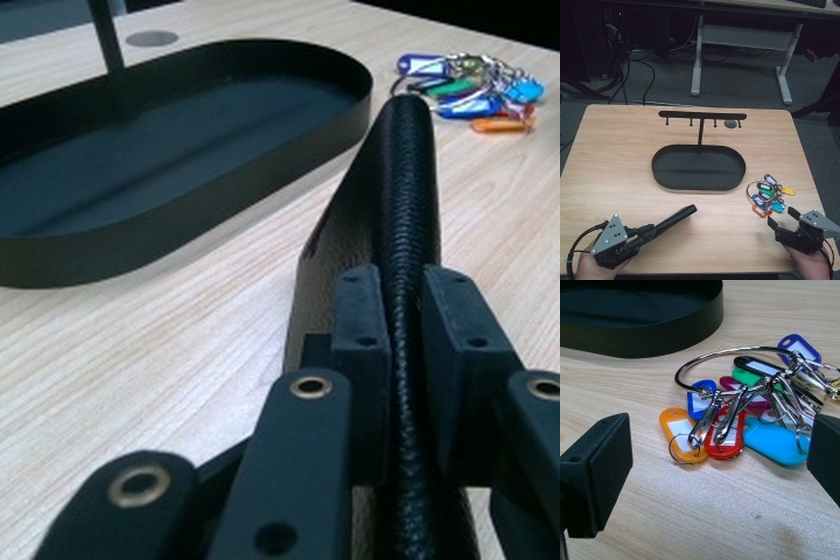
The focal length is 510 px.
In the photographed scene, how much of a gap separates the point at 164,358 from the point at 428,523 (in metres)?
0.162

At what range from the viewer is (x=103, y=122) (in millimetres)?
375

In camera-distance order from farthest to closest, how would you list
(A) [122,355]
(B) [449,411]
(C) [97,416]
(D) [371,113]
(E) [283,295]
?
(D) [371,113], (E) [283,295], (A) [122,355], (C) [97,416], (B) [449,411]

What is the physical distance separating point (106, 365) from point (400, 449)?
0.164 meters

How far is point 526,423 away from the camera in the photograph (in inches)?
2.43

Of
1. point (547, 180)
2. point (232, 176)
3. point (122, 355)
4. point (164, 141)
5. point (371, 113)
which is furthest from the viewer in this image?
point (371, 113)

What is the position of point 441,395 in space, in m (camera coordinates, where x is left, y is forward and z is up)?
(-0.027, 0.080, -0.019)

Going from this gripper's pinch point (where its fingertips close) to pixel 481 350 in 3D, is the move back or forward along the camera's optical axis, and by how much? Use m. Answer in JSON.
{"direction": "back", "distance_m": 0.039}

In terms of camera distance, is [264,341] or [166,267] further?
[166,267]

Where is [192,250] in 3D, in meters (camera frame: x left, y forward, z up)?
(0.044, 0.271, 0.015)

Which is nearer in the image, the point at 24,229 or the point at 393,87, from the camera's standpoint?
the point at 24,229

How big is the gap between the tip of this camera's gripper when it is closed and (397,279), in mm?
9

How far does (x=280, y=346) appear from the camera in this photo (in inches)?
8.68

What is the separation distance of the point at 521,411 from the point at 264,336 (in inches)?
6.55

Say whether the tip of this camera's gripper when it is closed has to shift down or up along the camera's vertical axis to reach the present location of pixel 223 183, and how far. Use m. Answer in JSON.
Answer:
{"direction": "up", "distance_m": 0.059}

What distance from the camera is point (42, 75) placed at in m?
0.454

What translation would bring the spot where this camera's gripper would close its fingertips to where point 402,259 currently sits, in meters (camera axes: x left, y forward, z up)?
(-0.004, 0.009, 0.012)

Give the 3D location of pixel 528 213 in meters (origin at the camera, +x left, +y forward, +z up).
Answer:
(-0.146, 0.281, 0.039)

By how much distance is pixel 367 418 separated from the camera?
0.257ft

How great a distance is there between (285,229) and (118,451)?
0.463 feet

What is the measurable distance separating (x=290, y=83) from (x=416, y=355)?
1.240 feet

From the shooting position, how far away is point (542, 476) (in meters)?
0.056

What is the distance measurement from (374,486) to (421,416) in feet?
0.048

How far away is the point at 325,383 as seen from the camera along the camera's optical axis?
72 millimetres

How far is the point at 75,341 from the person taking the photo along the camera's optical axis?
0.230 meters

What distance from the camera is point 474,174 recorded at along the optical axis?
316mm

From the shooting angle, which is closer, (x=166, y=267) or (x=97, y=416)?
(x=97, y=416)
